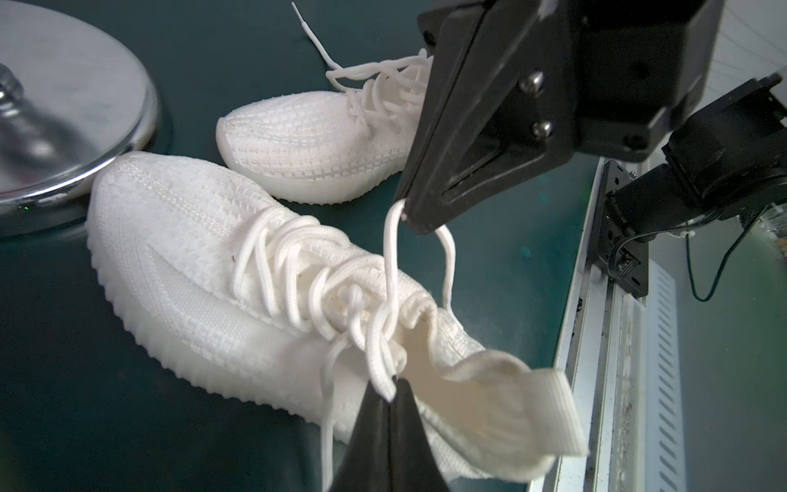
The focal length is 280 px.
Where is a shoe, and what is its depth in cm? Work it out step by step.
Pixel: (244, 291)
Edges: (115, 160), (545, 471)
Size in pixels = √((545 − 115)² + (471 − 160)²) = 531 px
Physical size ≈ 21.9 cm
Distance = focal length × physical size / size in pixels = 280 × 21.9 / 531 = 11.5 cm
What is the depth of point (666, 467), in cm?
21.6
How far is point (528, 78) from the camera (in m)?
0.092
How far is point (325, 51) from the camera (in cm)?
28.5
